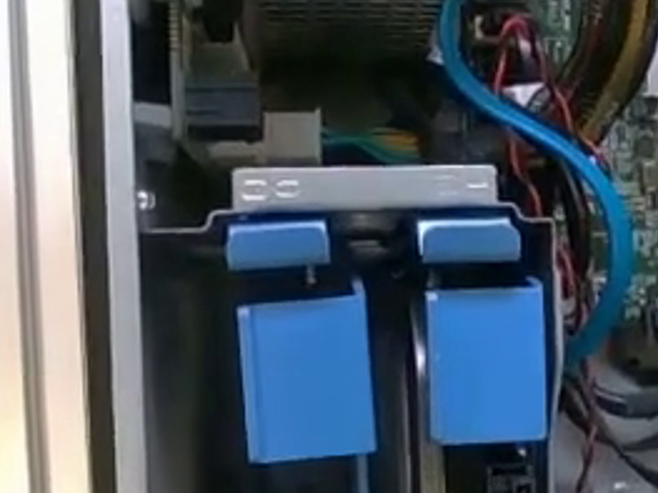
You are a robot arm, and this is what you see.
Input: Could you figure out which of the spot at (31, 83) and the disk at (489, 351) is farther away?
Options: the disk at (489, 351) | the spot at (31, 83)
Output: the spot at (31, 83)
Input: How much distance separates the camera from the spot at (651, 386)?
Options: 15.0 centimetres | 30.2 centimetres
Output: 30.2 centimetres
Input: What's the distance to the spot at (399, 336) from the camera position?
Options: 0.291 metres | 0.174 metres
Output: 0.174 metres
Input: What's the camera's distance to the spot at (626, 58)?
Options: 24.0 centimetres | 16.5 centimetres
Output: 24.0 centimetres
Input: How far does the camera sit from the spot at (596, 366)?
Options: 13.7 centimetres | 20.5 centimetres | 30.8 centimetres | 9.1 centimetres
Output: 30.8 centimetres
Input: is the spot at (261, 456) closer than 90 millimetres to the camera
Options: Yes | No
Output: No
